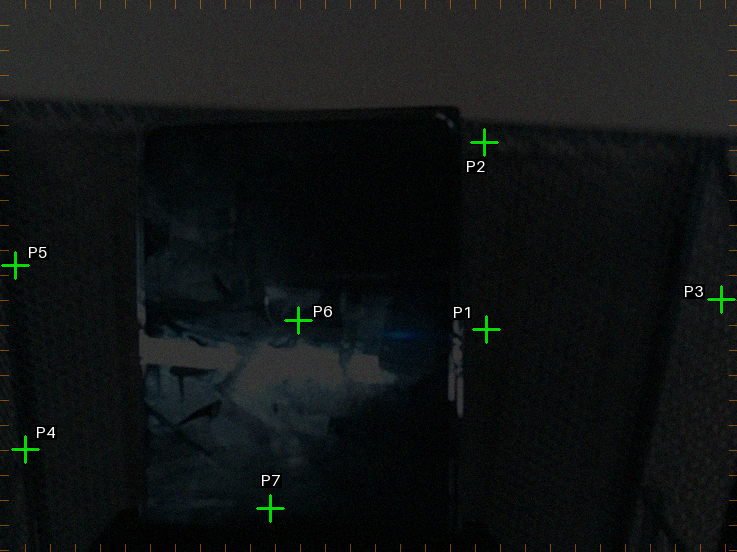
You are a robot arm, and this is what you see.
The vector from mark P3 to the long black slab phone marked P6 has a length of 0.14m.
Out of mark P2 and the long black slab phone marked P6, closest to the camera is the long black slab phone marked P6.
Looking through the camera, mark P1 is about 0.23m away.
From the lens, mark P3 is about 0.20m away.
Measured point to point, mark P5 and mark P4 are 0.07m apart.
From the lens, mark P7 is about 0.14m away.
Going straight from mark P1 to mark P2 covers 0.07m.
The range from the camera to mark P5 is 0.22m.
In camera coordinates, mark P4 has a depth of 0.23m.
